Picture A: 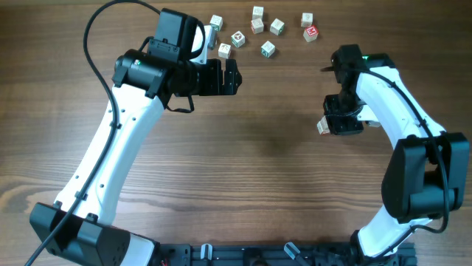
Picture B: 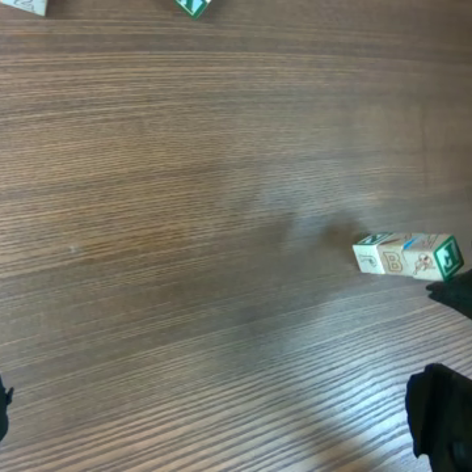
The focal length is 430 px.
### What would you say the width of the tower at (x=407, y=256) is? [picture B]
I'd put it at 0.037 m.

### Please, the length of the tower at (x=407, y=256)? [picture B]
It's about 0.095 m long.

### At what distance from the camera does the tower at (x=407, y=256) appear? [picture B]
Approximately 0.363 m.

